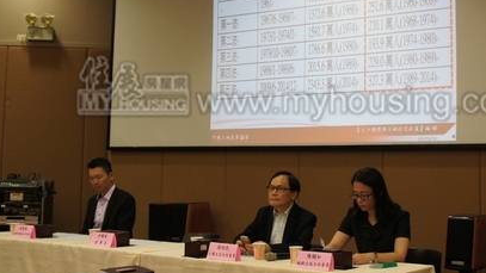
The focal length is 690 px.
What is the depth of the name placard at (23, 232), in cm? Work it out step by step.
Edges: (11, 229), (35, 232)
True span ≈ 18.3 cm
Span in the image = √((35 − 11)² + (232 − 229)²) = 24 px
Depth = focal length × true span ÷ span in the image = 690 × 18.3 ÷ 24 = 526.1 cm
